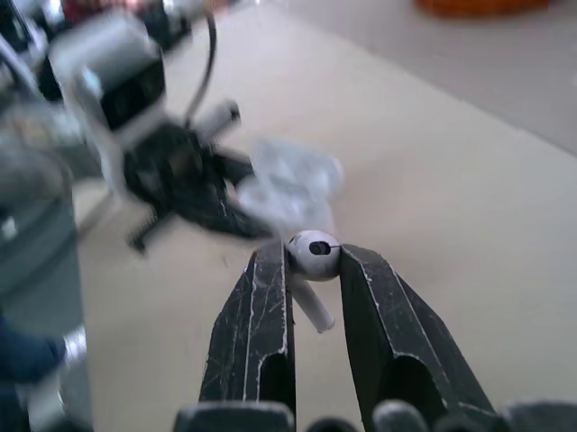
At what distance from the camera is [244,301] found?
0.220ft

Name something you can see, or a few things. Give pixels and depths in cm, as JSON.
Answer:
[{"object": "earbud", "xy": [314, 256], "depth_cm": 9.3}]

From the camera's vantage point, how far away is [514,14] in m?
0.38

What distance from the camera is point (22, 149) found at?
250 mm

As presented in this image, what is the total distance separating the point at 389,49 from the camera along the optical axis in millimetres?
421

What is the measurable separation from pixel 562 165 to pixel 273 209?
23.1cm

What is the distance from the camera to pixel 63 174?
0.27 metres

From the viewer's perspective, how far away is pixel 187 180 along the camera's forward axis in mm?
209

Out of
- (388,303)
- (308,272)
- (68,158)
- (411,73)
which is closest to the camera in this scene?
(388,303)

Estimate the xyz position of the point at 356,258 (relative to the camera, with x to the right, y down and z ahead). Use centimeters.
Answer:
(1.6, 1.0, 8.5)

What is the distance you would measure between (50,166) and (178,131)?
0.13m

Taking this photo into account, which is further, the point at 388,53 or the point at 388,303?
the point at 388,53

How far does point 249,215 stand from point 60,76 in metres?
0.10

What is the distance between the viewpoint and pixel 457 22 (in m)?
0.42

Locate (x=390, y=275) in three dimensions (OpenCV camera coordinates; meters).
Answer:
(0.022, 0.012, 0.076)

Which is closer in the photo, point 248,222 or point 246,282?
point 246,282

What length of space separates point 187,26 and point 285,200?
0.392ft

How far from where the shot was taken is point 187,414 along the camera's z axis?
0.05m
